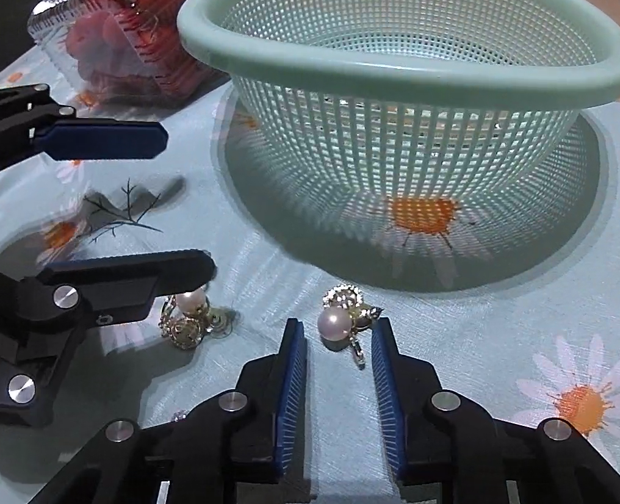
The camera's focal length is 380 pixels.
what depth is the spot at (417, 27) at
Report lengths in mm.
Approx. 224 mm

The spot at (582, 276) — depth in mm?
Approx. 122 mm

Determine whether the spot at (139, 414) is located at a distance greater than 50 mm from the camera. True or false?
True

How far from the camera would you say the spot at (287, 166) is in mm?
Approx. 172 mm

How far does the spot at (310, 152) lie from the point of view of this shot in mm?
Approx. 137 mm

